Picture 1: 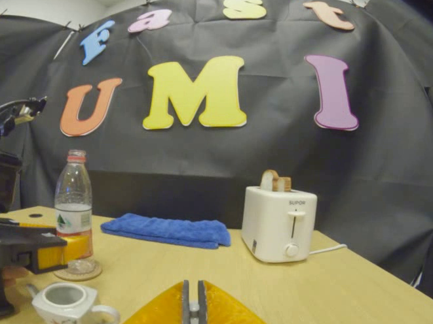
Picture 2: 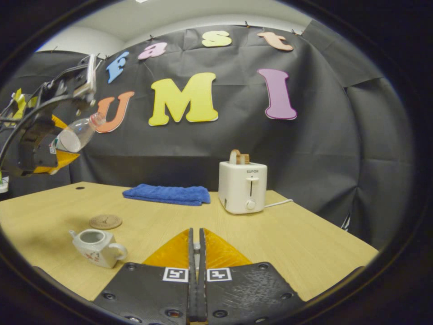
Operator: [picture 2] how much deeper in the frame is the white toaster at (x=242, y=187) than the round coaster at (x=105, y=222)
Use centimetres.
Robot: That's about 14.4 cm.
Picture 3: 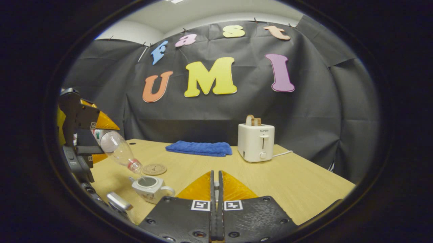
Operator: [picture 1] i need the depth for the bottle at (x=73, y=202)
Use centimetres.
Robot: Close to 27.1 cm.
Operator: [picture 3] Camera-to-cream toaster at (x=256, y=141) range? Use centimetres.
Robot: Around 41.4 cm.
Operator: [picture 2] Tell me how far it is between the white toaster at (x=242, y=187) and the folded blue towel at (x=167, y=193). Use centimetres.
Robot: 33.6 cm or so.
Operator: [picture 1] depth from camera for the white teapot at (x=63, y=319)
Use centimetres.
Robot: Somewhere near 9.7 cm.
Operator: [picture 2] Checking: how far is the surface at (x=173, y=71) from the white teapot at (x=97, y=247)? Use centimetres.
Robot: It's about 94.1 cm.
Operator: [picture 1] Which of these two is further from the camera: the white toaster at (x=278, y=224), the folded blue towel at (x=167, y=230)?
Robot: The folded blue towel, I'd say.
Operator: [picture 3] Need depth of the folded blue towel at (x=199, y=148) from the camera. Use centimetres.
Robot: That's 61.4 cm.
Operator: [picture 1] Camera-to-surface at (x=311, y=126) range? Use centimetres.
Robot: Around 64.0 cm.
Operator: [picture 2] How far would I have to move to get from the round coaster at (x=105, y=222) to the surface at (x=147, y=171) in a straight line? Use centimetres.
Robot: About 45.7 cm, straight-line.
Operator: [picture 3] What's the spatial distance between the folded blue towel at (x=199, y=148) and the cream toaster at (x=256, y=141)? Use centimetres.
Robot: Approximately 32.4 cm.
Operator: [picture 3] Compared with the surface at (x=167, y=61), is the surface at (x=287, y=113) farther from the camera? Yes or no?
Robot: no
